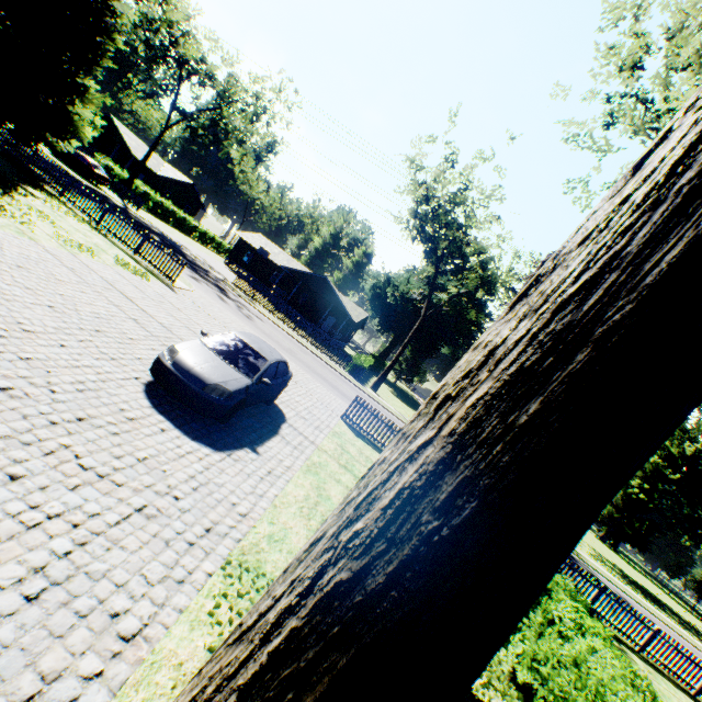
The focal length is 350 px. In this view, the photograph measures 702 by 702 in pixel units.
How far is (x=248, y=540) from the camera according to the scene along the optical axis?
207 inches

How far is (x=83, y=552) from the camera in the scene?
11.7 feet

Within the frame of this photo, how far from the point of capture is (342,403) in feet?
61.1

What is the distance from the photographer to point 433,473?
1339mm

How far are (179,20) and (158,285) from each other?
3501 centimetres

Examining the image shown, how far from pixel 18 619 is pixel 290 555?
11.2 feet

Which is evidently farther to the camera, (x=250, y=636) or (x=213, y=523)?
(x=213, y=523)

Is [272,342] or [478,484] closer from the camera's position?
[478,484]

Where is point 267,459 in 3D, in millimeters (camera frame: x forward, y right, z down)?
(7844, -1875, 2414)

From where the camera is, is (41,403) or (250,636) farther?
(41,403)

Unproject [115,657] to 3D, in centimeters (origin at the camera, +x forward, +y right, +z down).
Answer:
(300, -201, 262)

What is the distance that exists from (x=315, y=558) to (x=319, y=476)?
25.2 ft

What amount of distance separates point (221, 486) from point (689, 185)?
6473mm

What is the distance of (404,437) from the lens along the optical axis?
1582 mm

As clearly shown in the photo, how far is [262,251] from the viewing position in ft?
157

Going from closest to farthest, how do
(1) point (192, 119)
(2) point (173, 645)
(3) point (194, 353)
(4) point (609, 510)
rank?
(2) point (173, 645), (3) point (194, 353), (1) point (192, 119), (4) point (609, 510)

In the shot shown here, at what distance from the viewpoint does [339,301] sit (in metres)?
43.2

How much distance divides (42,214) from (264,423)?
1190 cm

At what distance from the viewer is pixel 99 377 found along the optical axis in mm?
6371

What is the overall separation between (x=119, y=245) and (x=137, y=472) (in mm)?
15730

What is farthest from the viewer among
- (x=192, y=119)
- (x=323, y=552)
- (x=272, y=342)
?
(x=192, y=119)

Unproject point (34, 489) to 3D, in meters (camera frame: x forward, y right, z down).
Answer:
(3.81, -3.43, 1.51)

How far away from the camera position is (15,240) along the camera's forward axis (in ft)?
30.4
